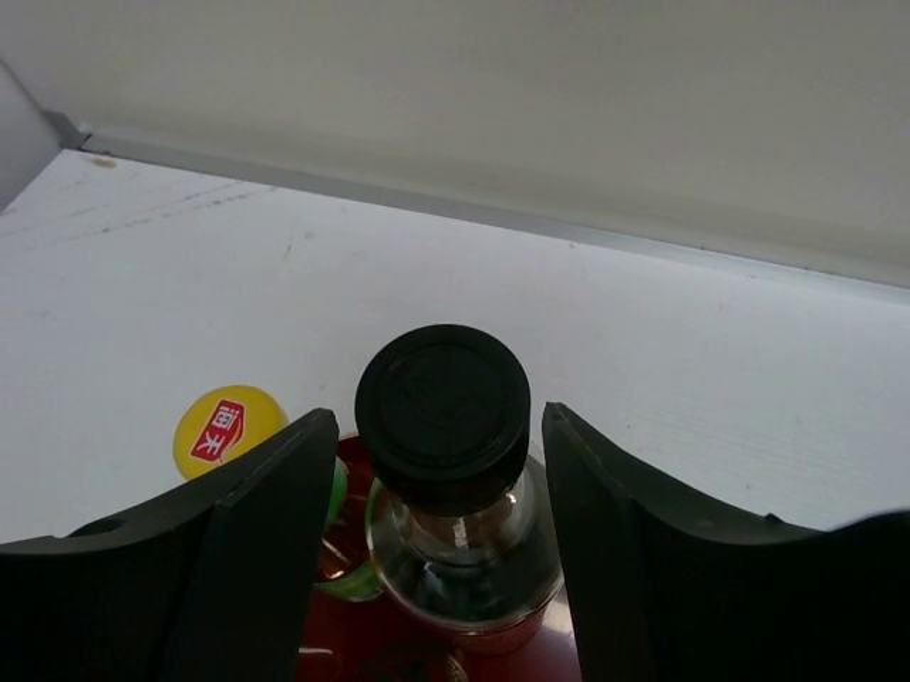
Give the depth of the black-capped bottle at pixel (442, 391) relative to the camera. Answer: Somewhere near 111 millimetres.
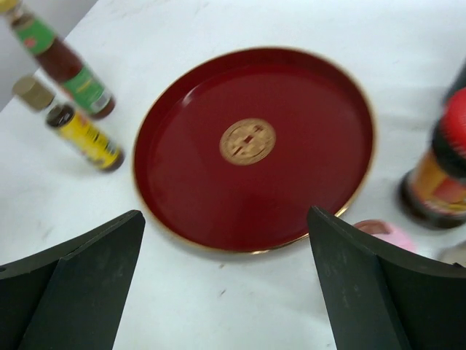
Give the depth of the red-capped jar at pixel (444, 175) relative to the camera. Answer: Somewhere near 206 millimetres.
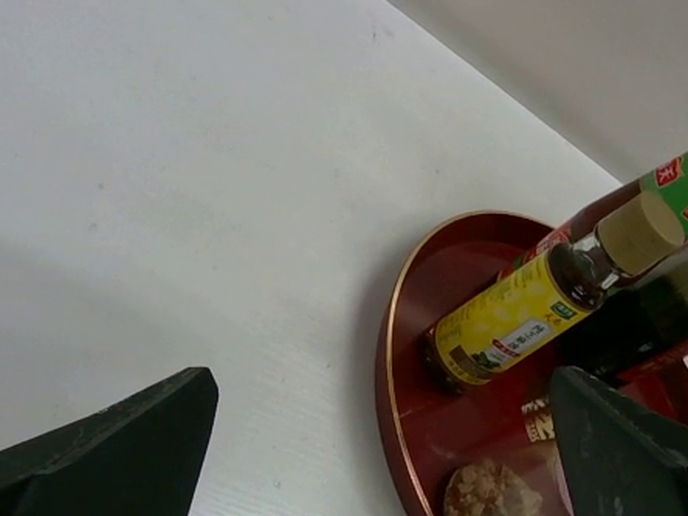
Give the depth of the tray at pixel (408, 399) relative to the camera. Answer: Somewhere near 330 millimetres.
